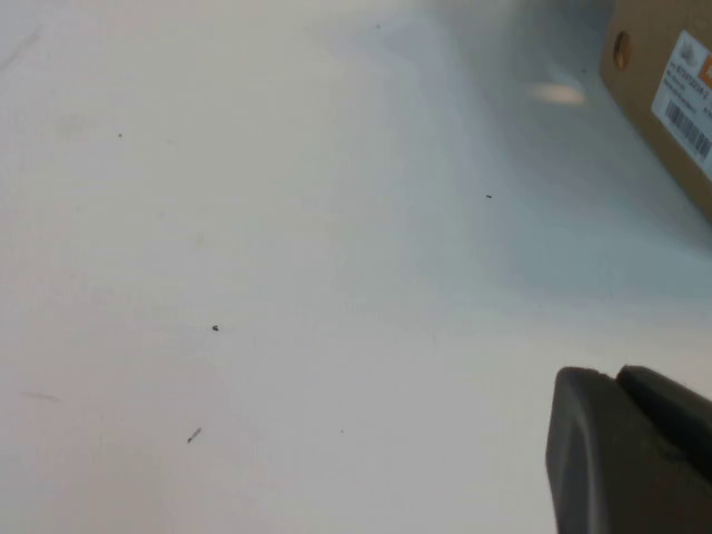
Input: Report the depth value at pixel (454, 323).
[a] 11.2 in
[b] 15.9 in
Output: [a] 11.2 in
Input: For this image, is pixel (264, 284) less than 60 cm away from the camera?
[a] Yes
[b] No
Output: [a] Yes
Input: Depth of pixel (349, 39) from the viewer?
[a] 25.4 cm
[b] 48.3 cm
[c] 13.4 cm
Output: [b] 48.3 cm
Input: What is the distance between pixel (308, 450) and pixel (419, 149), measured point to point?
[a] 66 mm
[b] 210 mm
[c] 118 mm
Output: [b] 210 mm
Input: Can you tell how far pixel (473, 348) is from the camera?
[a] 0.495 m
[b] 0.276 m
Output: [b] 0.276 m
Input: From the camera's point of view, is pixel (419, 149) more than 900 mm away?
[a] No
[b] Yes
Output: [a] No
